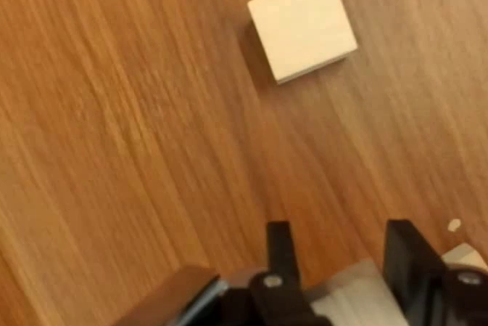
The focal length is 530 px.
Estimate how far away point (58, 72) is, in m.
0.233
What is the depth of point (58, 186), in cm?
23.9
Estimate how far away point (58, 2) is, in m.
0.229
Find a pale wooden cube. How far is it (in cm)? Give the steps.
Position in the image: (299, 13)
Edges: (262, 42), (344, 9)
Span in pixels = √((344 - 262)² + (42 - 9)²) = 88 px
Actual span ≈ 3.1 cm
Depth = focal length · actual span / span in pixels = 530 · 3.1 / 88 = 18.7 cm
